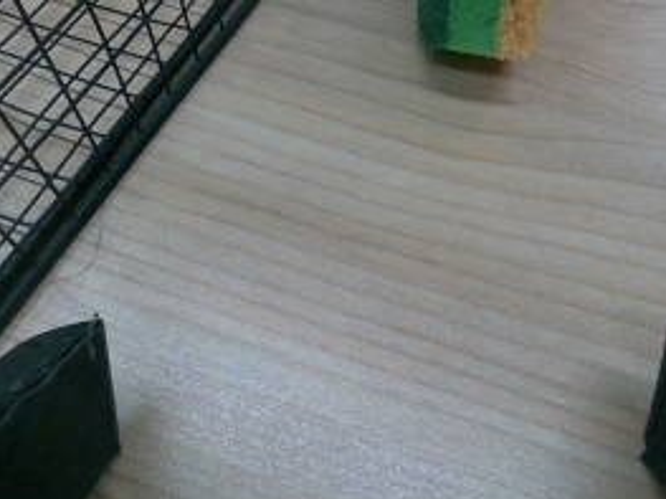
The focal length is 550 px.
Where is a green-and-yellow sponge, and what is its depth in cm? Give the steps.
Position in the image: (487, 29)
Edge pixels: (421, 30), (533, 30)
Size in pixels = 533 - 421 = 112 px
True size ≈ 2.4 cm
Depth = focal length * true size / size in pixels = 550 * 2.4 / 112 = 11.8 cm
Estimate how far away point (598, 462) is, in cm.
9.3
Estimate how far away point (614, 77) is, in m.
0.135
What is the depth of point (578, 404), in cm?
9.7
